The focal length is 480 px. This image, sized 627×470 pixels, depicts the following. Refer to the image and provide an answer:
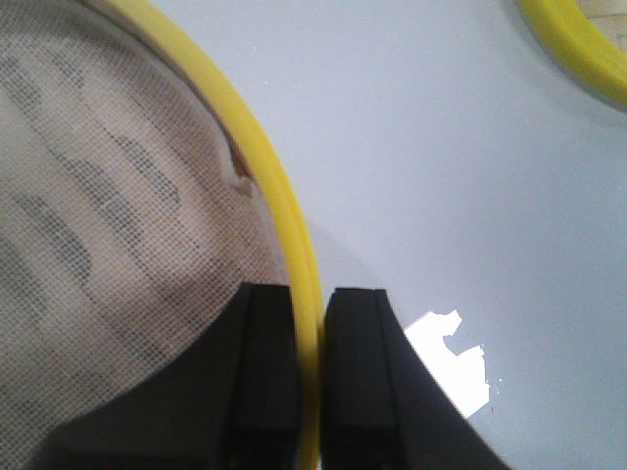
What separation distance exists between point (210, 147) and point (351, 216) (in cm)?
11.2

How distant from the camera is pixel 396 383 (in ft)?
0.266

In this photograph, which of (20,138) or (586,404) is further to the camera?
(586,404)

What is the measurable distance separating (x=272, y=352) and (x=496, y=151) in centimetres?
22.1

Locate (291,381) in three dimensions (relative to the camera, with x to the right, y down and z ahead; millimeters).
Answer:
(-4, 29, 82)

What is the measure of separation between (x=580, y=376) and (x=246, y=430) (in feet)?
0.802

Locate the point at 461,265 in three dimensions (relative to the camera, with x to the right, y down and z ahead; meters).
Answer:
(0.078, 0.028, 0.256)

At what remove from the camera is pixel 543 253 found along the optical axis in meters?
0.265

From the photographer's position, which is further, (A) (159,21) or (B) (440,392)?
(A) (159,21)

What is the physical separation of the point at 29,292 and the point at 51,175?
1.48 inches

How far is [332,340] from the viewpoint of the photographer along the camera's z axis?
9.4 cm

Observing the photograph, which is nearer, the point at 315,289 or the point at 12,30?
the point at 315,289

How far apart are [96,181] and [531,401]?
9.11 inches

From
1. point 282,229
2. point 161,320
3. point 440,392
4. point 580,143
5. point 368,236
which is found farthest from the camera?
point 580,143

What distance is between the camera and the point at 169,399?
0.071 metres

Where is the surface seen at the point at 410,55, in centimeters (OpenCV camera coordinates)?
(5.4, -8.9, 27.2)

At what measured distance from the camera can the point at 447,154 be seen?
0.872 feet

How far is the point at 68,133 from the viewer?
0.157 meters

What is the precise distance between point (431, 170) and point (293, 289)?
0.592ft

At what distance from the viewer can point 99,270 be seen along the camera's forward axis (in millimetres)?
152

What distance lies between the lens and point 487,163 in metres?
0.269

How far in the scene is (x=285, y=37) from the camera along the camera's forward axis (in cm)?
26.2

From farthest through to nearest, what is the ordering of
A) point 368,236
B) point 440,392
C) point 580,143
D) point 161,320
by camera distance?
1. point 580,143
2. point 368,236
3. point 161,320
4. point 440,392
